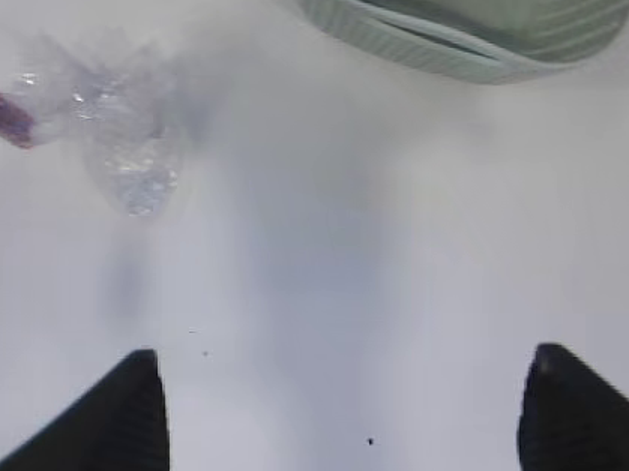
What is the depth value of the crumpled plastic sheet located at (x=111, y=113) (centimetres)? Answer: 35.9 cm
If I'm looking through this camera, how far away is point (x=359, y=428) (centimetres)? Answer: 37.0 cm
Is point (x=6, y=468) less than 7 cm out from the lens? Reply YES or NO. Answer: NO
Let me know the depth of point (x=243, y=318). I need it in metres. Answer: 0.364 m
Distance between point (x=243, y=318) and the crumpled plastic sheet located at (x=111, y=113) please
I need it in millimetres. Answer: 118 mm
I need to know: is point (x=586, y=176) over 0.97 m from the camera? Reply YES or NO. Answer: NO
